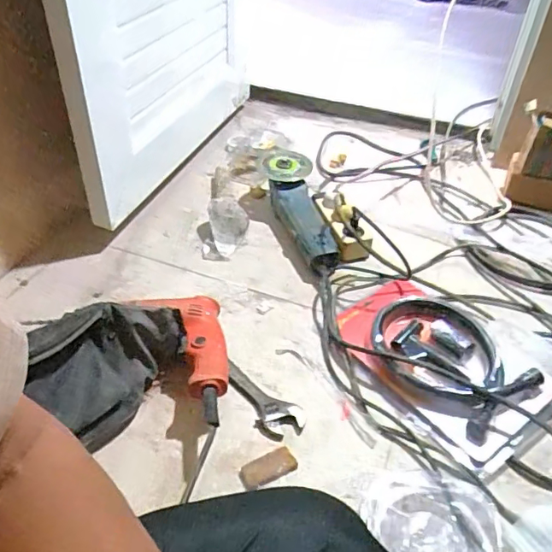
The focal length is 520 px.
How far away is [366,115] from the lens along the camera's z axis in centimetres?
126.2

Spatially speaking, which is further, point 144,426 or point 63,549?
point 144,426

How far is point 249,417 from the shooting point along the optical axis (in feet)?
2.106

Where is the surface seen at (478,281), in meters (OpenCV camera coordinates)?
(0.332, 0.009, 0.855)

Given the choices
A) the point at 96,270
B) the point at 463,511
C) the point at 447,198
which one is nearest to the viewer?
the point at 463,511

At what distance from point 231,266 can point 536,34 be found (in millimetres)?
746

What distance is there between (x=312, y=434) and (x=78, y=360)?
0.980 feet

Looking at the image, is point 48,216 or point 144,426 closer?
point 144,426

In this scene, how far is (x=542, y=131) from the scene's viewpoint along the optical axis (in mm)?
963

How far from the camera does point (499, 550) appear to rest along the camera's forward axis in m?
0.530

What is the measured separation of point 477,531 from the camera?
540mm

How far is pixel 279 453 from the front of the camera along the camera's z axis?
2.005 feet

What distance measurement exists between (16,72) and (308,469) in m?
0.662

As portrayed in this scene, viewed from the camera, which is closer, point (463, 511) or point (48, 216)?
point (463, 511)

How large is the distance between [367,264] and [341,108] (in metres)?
0.601

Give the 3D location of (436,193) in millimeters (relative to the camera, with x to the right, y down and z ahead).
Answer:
(310, -160, 1008)

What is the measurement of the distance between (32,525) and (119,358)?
378 millimetres

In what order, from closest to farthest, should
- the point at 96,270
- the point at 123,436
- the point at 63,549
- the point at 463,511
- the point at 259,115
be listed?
1. the point at 63,549
2. the point at 463,511
3. the point at 123,436
4. the point at 96,270
5. the point at 259,115

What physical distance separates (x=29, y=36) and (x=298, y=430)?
625 millimetres

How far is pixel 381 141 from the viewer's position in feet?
4.061

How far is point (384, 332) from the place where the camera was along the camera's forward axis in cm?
71.7

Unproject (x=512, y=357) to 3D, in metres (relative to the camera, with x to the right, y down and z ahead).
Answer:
(0.313, 0.108, 0.689)

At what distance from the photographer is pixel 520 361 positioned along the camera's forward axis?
0.688 meters
